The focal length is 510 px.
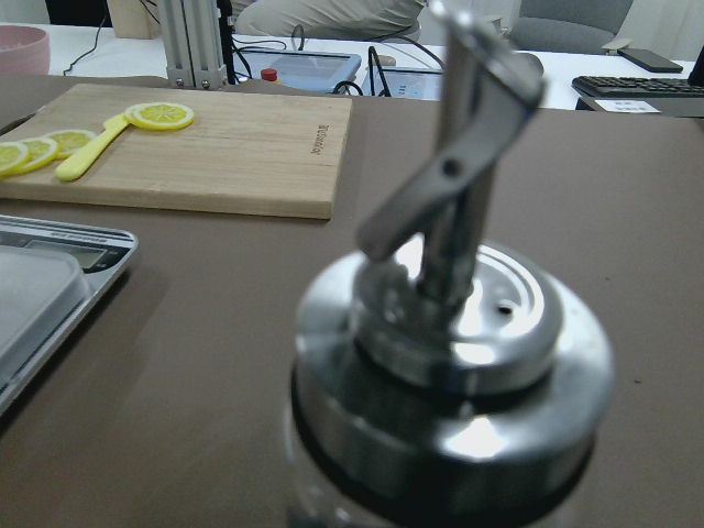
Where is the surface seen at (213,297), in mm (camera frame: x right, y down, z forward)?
(-91, 23, 332)

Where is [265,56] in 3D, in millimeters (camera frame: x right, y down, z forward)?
(-176, -415, 1024)

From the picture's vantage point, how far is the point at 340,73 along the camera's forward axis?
3.073 ft

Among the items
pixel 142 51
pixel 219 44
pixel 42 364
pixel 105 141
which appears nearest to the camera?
pixel 42 364

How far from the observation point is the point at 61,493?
0.23 metres

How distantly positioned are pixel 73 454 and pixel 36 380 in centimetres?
5.8

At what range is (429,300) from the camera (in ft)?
0.49

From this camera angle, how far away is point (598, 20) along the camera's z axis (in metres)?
1.96

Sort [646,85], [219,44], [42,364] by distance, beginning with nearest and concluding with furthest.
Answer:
[42,364] < [219,44] < [646,85]

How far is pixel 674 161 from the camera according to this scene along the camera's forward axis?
0.52 m

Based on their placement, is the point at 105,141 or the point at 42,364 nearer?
the point at 42,364

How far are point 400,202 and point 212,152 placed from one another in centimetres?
38.0

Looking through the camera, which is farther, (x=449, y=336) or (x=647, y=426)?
(x=647, y=426)

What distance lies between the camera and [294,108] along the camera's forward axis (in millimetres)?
558

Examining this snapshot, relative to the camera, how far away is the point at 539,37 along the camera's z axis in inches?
81.33

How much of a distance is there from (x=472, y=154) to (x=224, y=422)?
0.657 ft

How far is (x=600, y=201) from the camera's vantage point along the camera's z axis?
1.467ft

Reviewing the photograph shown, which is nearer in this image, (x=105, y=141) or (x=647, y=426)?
(x=647, y=426)

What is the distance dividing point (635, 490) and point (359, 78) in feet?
2.97

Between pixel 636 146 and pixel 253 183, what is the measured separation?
409 millimetres

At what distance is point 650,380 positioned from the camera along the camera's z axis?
0.943 feet

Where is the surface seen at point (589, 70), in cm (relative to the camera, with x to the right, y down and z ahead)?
(51.1, -41.5, 110.1)

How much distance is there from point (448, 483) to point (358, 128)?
473 millimetres
